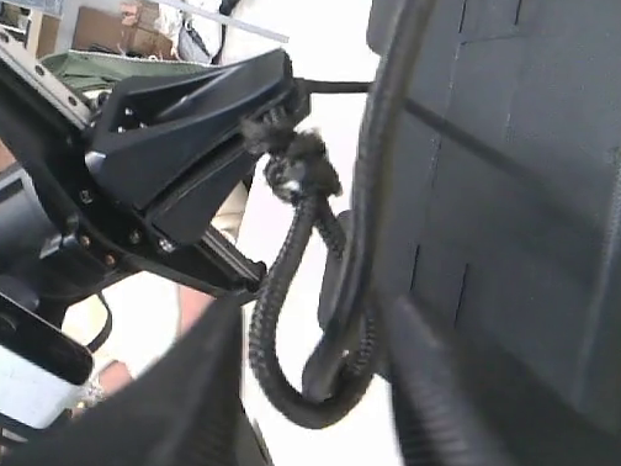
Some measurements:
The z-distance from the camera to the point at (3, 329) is 20.1 cm.
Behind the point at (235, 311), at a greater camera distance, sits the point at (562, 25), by 13.1 cm.
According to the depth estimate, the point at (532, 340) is 24.0 cm from the camera.
